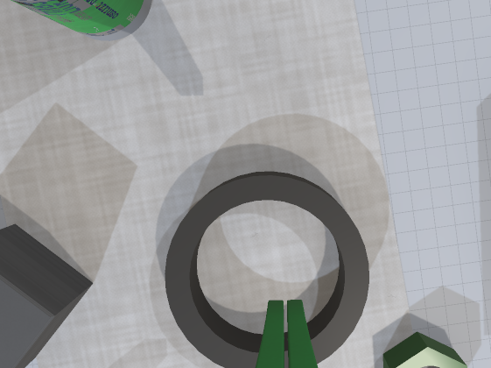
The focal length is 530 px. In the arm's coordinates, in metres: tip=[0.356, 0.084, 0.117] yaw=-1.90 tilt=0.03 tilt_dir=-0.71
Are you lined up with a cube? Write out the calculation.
Cube: at (32, 295)
Where the gripper would land: (281, 233)
Offset right in the image ≈ -0.111 m
Offset up in the image ≈ -0.016 m
Image right, in the arm's axes = (cos(yaw), sin(yaw)) = (cos(-1.90), sin(-1.90)) = (-0.323, -0.946)
Image up, in the arm's axes = (-sin(yaw), cos(yaw)) = (0.946, -0.323)
Move = offset right × image right + offset up × image up = -0.111 × (-0.323, -0.946) + (-0.016) × (0.946, -0.323) = (0.021, 0.110) m
Goal = tip + move = (0.356, 0.084) + (0.021, 0.110) = (0.377, 0.194) m
Length of the move = √(0.021² + 0.110²) = 0.112 m
Lined up (within 0.02 m)? 0.112 ≥ 0.02, so no
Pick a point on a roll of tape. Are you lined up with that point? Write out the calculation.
Roll of tape: at (236, 340)
Where the gripper would land: (281, 233)
Offset right in the image ≈ -0.024 m
Offset up in the image ≈ -0.050 m
Image right, in the arm's axes = (cos(yaw), sin(yaw)) = (cos(-1.90), sin(-1.90)) = (-0.323, -0.946)
Image up, in the arm's axes = (-sin(yaw), cos(yaw)) = (0.946, -0.323)
Move = offset right × image right + offset up × image up = -0.024 × (-0.323, -0.946) + (-0.050) × (0.946, -0.323) = (-0.040, 0.039) m
Goal = tip + move = (0.356, 0.084) + (-0.040, 0.039) = (0.316, 0.123) m
Length of the move = √((-0.040)² + 0.039²) = 0.056 m
Lined up (within 0.02 m)? 0.056 ≥ 0.02, so no
